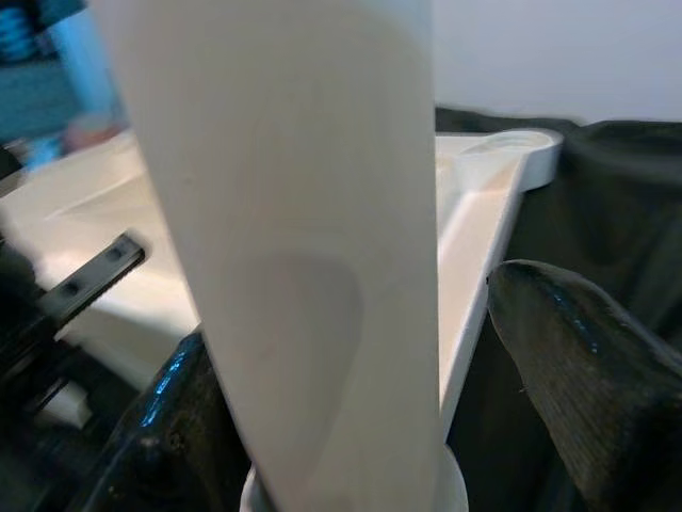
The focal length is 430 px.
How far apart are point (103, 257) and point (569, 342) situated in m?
0.154

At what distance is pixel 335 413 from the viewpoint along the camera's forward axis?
64 millimetres

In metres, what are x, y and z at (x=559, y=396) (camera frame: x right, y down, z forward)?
(0.035, 0.023, 0.068)

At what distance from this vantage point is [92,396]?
154mm

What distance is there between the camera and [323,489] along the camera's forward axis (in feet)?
0.218

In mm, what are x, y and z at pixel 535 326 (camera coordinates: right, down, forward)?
(34, 13, 76)

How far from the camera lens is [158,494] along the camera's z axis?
0.056 metres

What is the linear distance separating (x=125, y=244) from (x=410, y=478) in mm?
137

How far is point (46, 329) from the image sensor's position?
14.6cm

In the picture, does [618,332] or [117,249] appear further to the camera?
[117,249]

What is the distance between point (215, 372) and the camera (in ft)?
0.212

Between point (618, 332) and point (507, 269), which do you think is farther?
point (507, 269)

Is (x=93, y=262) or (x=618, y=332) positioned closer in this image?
(x=618, y=332)

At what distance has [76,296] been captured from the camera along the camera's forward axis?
152 mm

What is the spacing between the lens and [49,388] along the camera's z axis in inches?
6.01

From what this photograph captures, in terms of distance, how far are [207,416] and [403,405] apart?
3.0 centimetres
